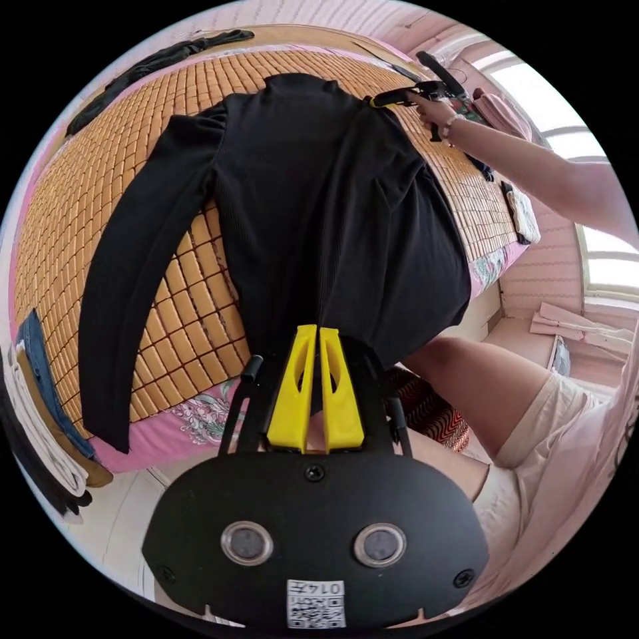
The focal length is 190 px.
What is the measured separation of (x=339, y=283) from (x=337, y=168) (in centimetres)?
17.7

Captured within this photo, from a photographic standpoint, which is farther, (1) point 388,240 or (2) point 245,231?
(1) point 388,240

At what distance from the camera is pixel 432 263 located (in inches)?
11.44

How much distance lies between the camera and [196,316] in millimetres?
194

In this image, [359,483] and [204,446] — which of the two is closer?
[359,483]

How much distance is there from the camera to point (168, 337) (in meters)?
0.183

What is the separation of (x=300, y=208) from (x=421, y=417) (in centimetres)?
51.6

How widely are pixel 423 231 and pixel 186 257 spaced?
14.49 inches

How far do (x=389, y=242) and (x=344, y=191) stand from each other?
101 mm

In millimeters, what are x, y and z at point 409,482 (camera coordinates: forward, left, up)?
(41, -26, -47)

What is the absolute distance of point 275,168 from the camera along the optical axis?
19.4 cm

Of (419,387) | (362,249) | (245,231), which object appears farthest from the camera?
(419,387)

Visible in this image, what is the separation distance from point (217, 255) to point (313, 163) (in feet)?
0.618

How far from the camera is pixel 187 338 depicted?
192 millimetres

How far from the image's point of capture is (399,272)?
0.264 m

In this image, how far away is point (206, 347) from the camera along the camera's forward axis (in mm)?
201

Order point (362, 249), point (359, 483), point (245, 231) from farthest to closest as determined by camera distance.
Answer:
point (362, 249) → point (245, 231) → point (359, 483)

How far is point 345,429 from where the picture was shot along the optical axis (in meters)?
0.063

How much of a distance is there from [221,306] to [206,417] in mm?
153

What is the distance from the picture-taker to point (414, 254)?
10.79 inches

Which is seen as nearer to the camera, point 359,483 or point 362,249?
point 359,483

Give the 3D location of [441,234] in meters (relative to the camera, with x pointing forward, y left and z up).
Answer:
(0.297, -0.236, 0.178)

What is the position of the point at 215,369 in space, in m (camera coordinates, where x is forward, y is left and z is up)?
(0.206, 0.131, -0.054)
